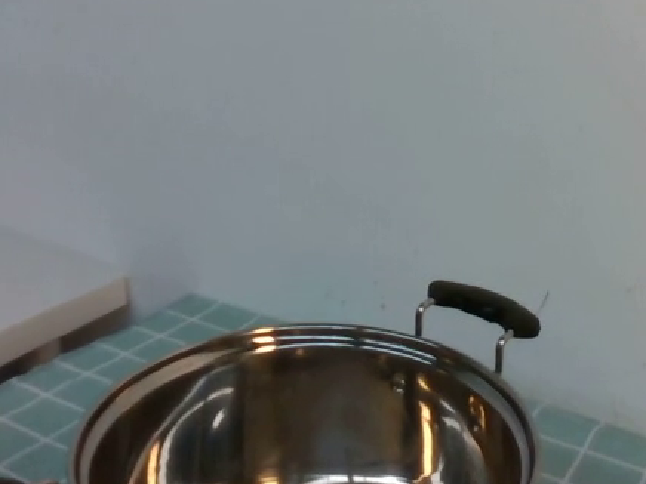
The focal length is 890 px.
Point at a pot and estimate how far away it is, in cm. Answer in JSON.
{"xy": [304, 446], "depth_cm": 57.7}
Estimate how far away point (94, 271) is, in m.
0.960
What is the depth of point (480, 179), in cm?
72.0
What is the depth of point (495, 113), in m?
0.696
